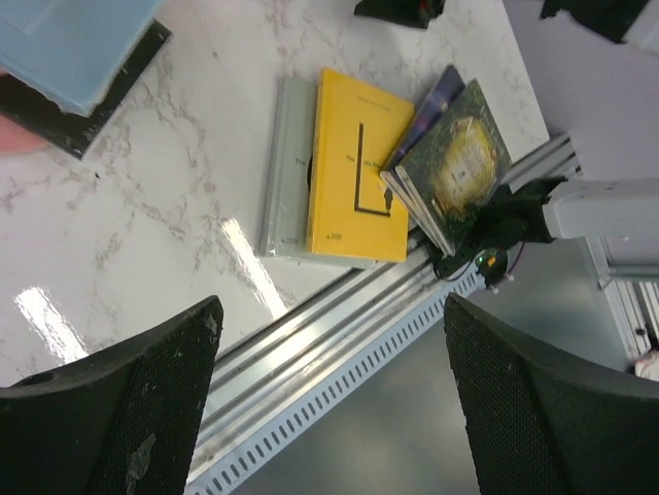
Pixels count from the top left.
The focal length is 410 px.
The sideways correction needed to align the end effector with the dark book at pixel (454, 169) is 16.3cm right.
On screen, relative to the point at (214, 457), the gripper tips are higher.
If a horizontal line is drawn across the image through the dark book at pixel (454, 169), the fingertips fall below it.
